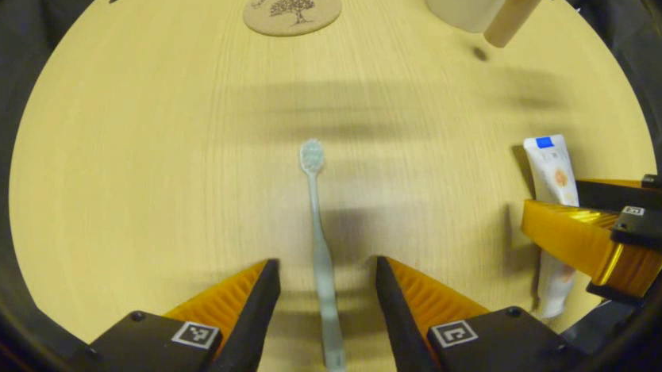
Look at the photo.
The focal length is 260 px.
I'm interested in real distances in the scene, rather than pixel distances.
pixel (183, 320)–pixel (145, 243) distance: 0.112 m.
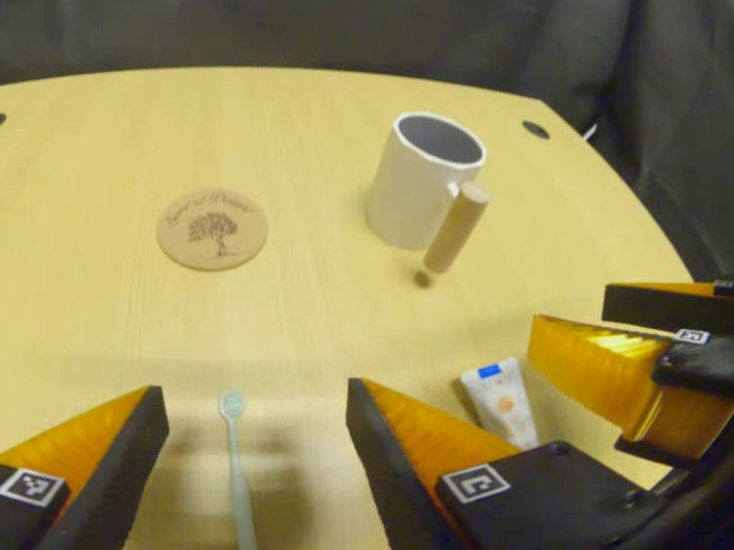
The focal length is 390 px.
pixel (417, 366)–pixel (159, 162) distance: 0.343 m.
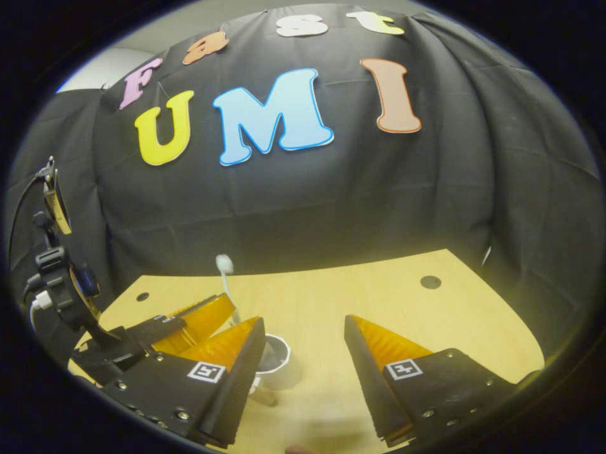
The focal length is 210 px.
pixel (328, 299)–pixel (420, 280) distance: 0.224 m.
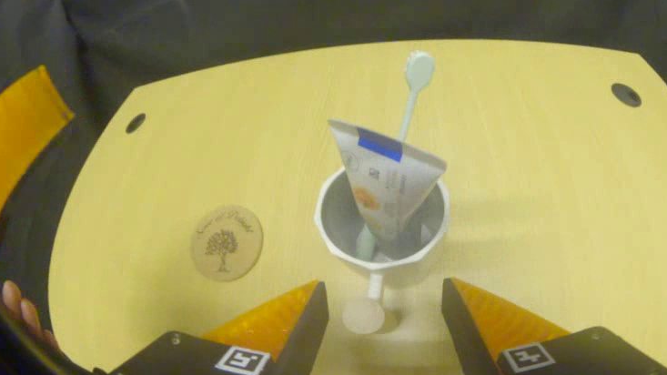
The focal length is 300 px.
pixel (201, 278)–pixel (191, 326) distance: 0.061 m.
